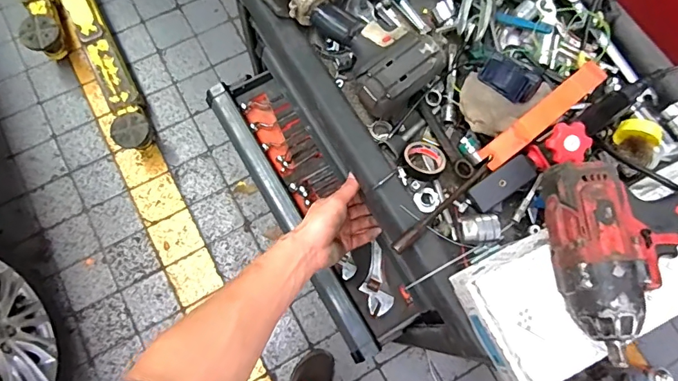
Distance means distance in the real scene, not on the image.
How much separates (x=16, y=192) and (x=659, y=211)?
6.107ft

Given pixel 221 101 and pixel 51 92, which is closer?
pixel 221 101

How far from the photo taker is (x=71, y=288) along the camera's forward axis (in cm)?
145.7

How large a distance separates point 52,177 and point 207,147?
1.792ft

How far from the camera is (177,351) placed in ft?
1.40

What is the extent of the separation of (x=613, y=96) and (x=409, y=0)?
316 mm

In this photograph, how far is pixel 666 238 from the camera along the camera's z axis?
443 millimetres

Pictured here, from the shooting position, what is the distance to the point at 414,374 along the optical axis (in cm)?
141.2

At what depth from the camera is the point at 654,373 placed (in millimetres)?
1319

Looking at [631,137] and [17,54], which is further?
[17,54]

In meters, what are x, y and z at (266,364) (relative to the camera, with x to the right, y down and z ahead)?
(-0.231, 0.552, 1.419)

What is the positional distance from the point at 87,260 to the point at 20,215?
30.5 centimetres

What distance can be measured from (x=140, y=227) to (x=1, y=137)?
0.70 m

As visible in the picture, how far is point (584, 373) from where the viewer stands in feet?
4.20

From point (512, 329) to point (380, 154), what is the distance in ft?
0.85

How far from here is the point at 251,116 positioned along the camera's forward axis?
88.5 cm

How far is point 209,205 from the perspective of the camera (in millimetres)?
1559

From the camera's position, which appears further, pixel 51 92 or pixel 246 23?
pixel 51 92

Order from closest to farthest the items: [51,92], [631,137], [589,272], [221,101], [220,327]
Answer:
1. [589,272]
2. [220,327]
3. [631,137]
4. [221,101]
5. [51,92]

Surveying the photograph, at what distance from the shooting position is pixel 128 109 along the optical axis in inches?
61.40

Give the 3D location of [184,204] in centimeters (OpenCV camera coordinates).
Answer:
(-54.0, 5.1, 155.8)

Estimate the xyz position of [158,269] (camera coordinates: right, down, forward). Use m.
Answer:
(-0.605, 0.265, 1.497)

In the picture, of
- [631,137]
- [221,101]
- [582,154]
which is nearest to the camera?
[582,154]
